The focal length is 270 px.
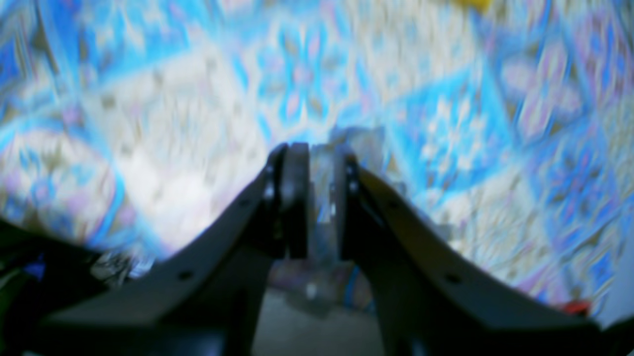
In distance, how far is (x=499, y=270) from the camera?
8.96 inches

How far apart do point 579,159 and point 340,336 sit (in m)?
0.256

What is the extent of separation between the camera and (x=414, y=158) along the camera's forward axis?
0.686 ft

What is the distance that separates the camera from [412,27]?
203mm

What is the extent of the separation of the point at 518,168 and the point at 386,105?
5.05 inches

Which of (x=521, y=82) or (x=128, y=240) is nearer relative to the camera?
(x=128, y=240)

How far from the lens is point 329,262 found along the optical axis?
20.0cm

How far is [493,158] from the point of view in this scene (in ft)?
0.726

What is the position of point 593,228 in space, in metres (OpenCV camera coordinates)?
(0.252, 0.045, 0.244)

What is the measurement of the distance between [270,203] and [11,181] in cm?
18.8

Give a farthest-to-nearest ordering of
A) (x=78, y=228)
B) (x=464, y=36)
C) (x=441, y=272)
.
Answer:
(x=464, y=36) > (x=78, y=228) > (x=441, y=272)

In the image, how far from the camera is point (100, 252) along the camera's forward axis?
0.174m

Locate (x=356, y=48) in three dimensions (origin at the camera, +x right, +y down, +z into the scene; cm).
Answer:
(2.8, -9.4, 19.6)

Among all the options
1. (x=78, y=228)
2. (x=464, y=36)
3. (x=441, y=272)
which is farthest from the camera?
(x=464, y=36)

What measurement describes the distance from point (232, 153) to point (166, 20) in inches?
3.71

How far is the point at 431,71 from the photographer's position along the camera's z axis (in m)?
0.207

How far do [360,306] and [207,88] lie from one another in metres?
0.191

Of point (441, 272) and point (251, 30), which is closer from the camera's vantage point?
point (441, 272)

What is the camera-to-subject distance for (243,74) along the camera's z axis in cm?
18.4

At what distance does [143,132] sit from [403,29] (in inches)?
7.73

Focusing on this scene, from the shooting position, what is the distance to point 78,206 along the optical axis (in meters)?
0.170

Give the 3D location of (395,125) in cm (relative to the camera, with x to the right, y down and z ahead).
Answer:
(5.8, -4.0, 20.5)

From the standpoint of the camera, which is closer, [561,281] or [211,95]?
[211,95]
